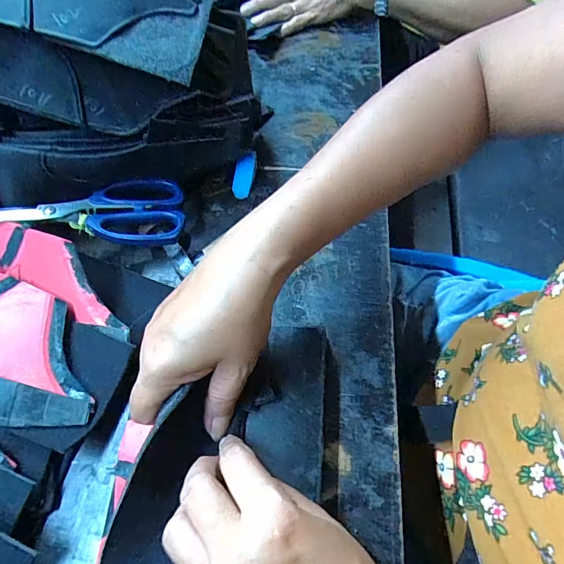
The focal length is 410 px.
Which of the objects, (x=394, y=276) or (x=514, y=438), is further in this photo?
(x=394, y=276)

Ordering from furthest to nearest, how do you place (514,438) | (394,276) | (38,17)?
1. (394,276)
2. (38,17)
3. (514,438)

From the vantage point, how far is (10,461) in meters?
0.279

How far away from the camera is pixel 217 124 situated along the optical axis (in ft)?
1.198

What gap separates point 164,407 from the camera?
243 mm

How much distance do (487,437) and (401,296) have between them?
0.231 meters

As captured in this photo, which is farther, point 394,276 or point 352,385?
point 394,276

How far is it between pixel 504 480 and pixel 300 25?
0.590 meters

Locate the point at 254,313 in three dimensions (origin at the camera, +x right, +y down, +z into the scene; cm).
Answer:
(-1.5, 1.8, 23.3)

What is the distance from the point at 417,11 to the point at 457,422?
0.519m

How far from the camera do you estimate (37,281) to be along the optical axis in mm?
332

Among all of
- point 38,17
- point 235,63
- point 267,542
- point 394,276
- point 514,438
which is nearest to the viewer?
point 267,542

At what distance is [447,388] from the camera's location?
37.5 centimetres

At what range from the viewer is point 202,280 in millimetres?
239

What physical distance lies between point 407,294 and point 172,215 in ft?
0.941

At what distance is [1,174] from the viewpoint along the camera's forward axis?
341 millimetres

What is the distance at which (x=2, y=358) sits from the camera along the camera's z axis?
0.291m

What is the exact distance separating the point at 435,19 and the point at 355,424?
539 mm

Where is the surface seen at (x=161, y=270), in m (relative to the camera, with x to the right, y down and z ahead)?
(-0.111, -0.011, 0.380)

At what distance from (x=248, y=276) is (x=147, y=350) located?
76 mm

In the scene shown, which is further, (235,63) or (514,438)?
(235,63)

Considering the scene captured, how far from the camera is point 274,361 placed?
307 mm

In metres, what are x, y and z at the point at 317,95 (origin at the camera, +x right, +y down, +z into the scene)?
(0.042, -0.223, 0.492)
